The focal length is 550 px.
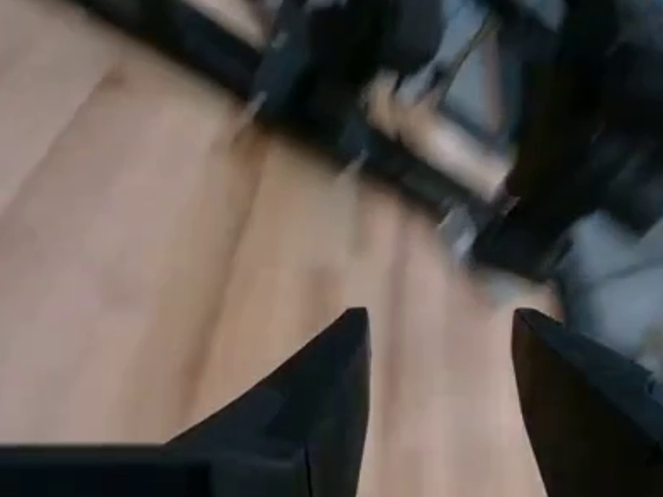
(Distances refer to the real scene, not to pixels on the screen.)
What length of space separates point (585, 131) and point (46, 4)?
401 millimetres

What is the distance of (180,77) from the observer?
474 millimetres

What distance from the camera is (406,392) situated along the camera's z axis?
43.2cm

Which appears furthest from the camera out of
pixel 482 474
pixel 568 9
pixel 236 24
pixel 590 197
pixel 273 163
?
pixel 236 24

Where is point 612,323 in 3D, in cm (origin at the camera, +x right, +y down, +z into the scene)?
(134.9, 36.0, 250.7)

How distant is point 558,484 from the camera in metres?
0.08

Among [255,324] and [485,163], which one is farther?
[485,163]

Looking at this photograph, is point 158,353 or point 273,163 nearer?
point 158,353

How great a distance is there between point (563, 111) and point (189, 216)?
26.4 cm

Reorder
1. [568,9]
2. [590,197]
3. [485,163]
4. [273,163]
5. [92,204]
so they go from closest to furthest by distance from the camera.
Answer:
[568,9], [590,197], [92,204], [273,163], [485,163]

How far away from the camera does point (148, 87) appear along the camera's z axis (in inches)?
17.62

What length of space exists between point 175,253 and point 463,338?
27.2cm

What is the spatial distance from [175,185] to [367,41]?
18.8cm

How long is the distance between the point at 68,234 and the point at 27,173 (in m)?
0.05

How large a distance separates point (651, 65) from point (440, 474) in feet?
1.03

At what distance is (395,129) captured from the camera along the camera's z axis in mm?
607

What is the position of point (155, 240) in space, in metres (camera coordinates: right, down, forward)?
(-0.115, -0.006, 0.380)

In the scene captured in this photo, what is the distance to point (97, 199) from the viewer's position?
14.65 inches

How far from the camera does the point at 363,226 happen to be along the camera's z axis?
0.51 metres

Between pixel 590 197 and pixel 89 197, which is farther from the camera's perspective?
pixel 89 197

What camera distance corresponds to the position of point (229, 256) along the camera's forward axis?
40.6 cm

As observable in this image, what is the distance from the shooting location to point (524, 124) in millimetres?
349

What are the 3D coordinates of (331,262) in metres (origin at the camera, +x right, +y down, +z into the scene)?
(0.001, 0.011, 0.462)
